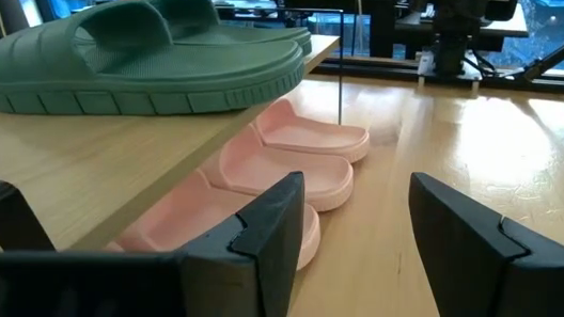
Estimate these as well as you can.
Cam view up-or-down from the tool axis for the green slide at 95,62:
Up
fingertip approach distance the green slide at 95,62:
12.4cm
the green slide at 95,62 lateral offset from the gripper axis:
16.0cm to the left
